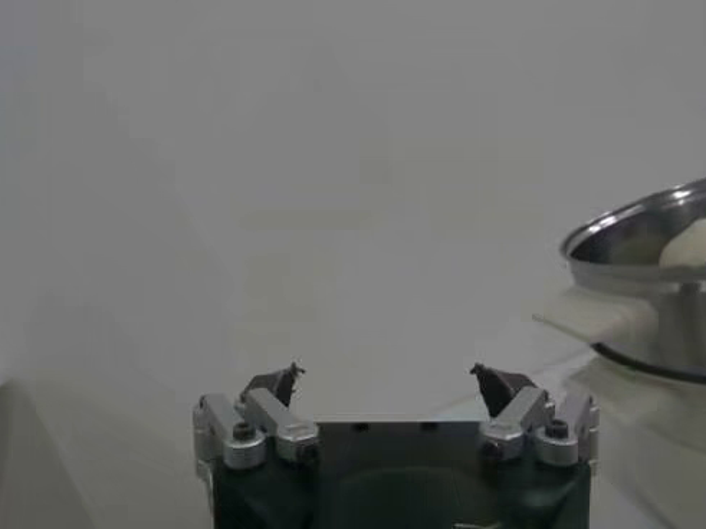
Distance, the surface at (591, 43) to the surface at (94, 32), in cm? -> About 64.0 cm.
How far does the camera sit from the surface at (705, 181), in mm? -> Estimated at 442 mm.
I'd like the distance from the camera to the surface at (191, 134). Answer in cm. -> About 60.5 cm from the camera.
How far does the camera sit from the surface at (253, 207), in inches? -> Maybe 24.6 in.
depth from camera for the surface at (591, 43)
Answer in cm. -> Roughly 62.7 cm from the viewpoint.
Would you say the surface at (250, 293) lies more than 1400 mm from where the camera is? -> No.
